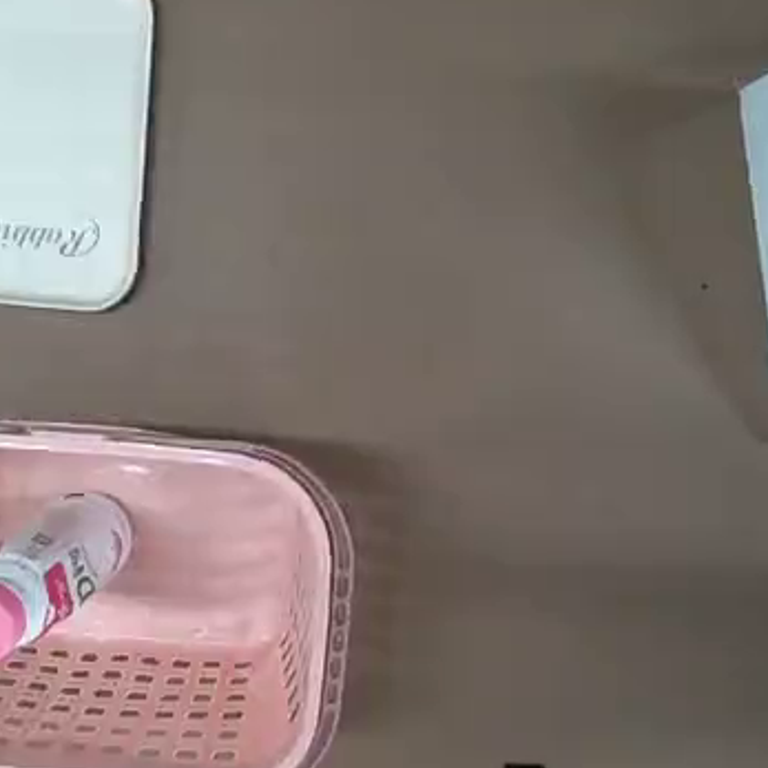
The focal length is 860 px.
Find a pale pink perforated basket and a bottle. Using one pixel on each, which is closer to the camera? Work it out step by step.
Pale pink perforated basket: at (191, 682), depth ≈ 58.7 cm
Bottle: at (43, 574), depth ≈ 45.9 cm
Depths: 45.9 < 58.7
Closer: bottle
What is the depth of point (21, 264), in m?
0.59
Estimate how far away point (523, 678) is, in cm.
63.6
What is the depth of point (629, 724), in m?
0.64
